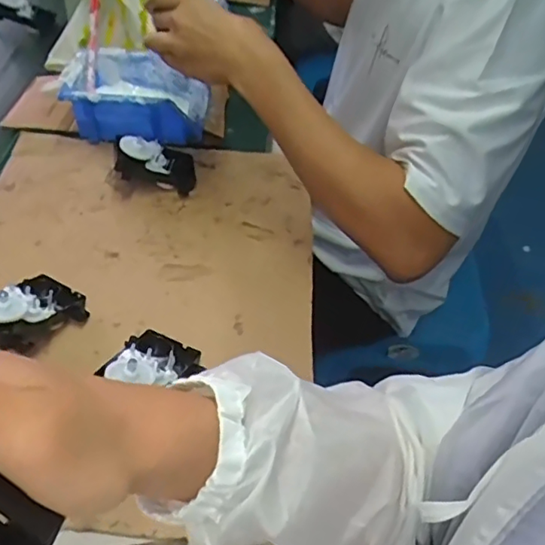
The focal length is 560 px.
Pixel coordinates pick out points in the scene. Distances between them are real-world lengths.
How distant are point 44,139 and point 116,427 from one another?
68.5 cm

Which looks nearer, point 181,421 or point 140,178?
point 181,421

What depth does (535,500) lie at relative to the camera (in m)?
0.254

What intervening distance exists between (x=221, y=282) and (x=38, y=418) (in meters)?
0.450

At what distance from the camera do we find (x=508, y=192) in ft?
3.186

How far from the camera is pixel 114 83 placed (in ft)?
2.809

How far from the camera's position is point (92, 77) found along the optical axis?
823 millimetres

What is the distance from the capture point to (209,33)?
1.922 ft

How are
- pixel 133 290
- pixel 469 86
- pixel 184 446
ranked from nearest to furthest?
pixel 184 446 < pixel 469 86 < pixel 133 290

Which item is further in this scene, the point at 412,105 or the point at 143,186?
the point at 143,186

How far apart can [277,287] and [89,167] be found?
1.023 ft

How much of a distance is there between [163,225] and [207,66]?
19.4 centimetres

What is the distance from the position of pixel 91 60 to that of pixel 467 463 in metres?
0.767

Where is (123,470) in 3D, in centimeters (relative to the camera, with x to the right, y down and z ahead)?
(-5.6, 7.4, 21.0)

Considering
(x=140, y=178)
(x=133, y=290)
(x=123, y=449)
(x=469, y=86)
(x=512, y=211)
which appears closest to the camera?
(x=123, y=449)

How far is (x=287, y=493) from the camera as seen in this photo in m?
0.275

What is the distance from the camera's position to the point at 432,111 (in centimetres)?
53.1

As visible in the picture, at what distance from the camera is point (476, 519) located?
0.277m

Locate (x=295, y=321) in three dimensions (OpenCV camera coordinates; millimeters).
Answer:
(26, 56, 641)

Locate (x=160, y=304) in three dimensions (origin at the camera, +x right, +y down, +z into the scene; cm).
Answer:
(-11.9, 3.4, 59.5)

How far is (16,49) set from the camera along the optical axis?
109.4 cm

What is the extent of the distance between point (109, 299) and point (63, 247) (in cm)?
10.8

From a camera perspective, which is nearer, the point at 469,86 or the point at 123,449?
the point at 123,449
